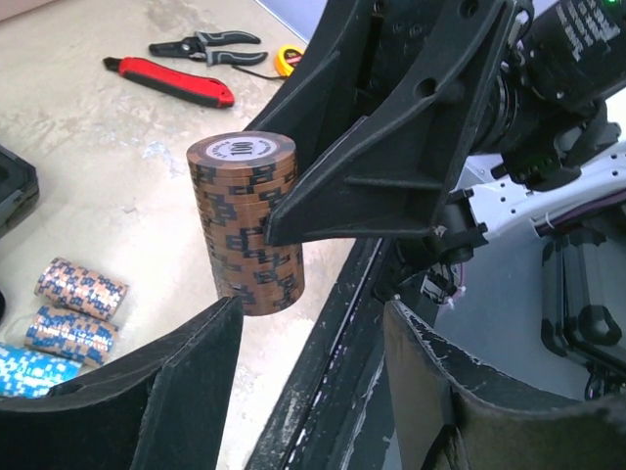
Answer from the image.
Operator: Which is farther away in this picture, the point at (80,220) or the point at (315,21)? Return JSON.
Robot: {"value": "point at (315,21)"}
Operator: I'm trying to figure out if the point at (582,308) or the point at (380,33) is closer to the camera. Which? Return JSON.
Robot: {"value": "point at (380,33)"}
Operator: closest to cam between the point at (125,315) and the point at (262,94)? Return JSON.
Robot: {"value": "point at (125,315)"}
Operator: From where this photo was taken, how far away is the point at (65,117)? Give it in millimetres. A rough figure will do. Return JSON.
Robot: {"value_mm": 488}
Operator: What's the spatial distance between the point at (380,33) and the point at (80,220)? Give it in millimetres. A rough figure will do. Return JSON.
Robot: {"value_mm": 385}
